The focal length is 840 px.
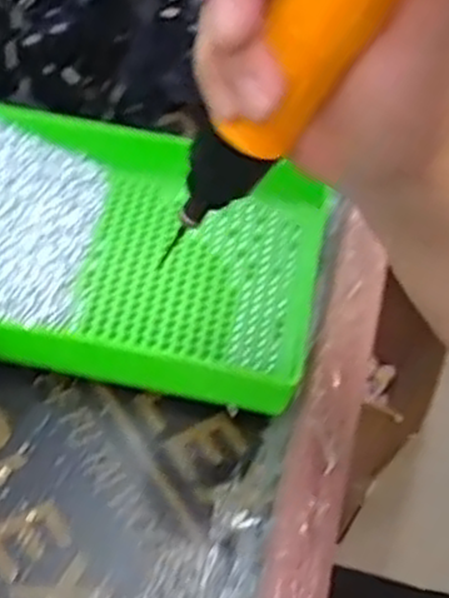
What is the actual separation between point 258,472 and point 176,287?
0.11 m

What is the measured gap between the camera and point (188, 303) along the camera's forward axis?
45.5cm

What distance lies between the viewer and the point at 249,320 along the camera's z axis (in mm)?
452

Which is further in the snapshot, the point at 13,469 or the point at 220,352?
the point at 220,352

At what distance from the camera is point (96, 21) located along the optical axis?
1.861 feet

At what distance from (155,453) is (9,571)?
0.296 feet

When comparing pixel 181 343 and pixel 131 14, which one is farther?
pixel 131 14

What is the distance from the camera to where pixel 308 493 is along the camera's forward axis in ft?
1.32

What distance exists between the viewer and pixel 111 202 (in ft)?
1.61

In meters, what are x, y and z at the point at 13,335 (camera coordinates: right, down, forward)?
(-0.102, 0.018, 0.403)

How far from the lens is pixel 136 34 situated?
0.59 meters

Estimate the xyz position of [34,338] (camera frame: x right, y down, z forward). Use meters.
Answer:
(-0.092, 0.019, 0.403)

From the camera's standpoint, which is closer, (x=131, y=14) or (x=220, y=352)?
(x=220, y=352)

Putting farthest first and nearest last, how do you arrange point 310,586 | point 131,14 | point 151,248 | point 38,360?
point 131,14, point 151,248, point 38,360, point 310,586

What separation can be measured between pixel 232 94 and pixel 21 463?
0.699ft

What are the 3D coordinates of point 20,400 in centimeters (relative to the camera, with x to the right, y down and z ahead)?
(-10.4, 5.2, 42.0)

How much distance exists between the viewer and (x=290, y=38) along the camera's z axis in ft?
0.90

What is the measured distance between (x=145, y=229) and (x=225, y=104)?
7.89 inches

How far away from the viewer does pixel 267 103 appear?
0.28 meters

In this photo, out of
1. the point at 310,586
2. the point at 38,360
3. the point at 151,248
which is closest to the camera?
the point at 310,586

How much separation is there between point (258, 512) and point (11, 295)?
0.17m

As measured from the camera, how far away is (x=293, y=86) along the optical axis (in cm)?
28.0

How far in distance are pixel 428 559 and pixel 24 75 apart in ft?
2.95
